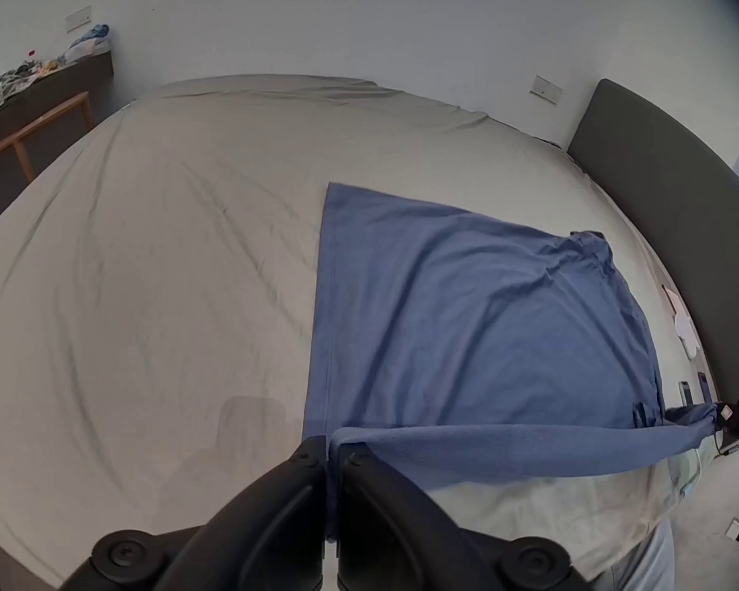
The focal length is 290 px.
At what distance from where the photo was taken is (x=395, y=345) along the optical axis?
0.277 metres

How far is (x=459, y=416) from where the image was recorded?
0.805 feet

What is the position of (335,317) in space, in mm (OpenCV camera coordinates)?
(-33, 22, 281)

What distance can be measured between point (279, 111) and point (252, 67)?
0.594m

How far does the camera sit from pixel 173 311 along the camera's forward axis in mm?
246

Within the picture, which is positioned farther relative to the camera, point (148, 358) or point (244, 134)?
point (244, 134)

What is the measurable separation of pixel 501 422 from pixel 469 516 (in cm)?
9.6

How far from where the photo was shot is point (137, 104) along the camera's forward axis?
2.130 feet

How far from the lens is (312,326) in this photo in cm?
27.0

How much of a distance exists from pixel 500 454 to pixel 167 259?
367 millimetres

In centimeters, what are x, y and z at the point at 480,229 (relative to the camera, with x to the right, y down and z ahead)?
(18.1, -10.8, 44.7)

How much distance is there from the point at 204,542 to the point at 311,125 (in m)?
0.711

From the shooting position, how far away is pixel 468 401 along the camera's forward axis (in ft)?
0.845

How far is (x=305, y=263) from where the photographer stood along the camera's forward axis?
317mm

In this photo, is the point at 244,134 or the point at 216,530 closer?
the point at 216,530

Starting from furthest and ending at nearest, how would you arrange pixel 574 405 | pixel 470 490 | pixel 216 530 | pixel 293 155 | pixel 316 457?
pixel 293 155, pixel 574 405, pixel 470 490, pixel 316 457, pixel 216 530

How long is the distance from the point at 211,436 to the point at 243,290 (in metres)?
0.149

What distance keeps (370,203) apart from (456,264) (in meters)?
0.153

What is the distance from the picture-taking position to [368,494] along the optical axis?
0.229 ft

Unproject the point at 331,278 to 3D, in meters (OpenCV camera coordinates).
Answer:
(-0.041, -0.019, 0.311)

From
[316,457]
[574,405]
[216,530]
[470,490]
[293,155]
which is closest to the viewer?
[216,530]

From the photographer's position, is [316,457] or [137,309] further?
[137,309]

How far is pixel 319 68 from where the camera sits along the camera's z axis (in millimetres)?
944
